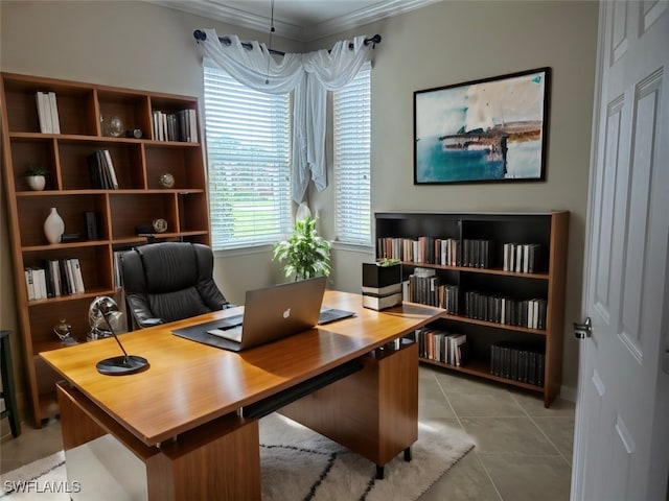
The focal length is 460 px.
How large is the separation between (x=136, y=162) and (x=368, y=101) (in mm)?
2004

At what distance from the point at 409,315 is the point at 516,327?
3.84ft

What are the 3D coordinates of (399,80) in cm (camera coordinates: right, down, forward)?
(54, -140, 376)

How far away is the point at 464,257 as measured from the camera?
330cm

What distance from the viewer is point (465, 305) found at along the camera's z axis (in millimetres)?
3398

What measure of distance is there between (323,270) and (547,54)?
2416 mm

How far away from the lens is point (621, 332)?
1190 millimetres

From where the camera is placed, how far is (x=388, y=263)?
96.3 inches

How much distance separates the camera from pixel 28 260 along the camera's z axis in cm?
299

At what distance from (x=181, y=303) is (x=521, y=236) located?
240 centimetres

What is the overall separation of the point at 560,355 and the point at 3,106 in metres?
3.80

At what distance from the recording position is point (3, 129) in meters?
2.65

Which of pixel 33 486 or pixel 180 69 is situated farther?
pixel 180 69

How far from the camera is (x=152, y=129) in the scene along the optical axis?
331 centimetres

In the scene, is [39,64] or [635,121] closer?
[635,121]

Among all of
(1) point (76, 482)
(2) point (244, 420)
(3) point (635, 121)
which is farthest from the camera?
(1) point (76, 482)

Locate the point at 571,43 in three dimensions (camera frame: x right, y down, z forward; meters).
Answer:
(1.49, -1.31, 2.87)

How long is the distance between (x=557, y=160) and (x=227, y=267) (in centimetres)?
277

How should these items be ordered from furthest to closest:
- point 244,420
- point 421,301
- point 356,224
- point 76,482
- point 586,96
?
1. point 356,224
2. point 421,301
3. point 586,96
4. point 76,482
5. point 244,420

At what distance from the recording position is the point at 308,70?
4211 millimetres

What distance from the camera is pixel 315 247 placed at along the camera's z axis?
4125 mm

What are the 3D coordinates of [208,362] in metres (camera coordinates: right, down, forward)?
(-0.48, 0.43, 1.73)

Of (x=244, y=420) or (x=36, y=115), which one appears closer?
(x=244, y=420)
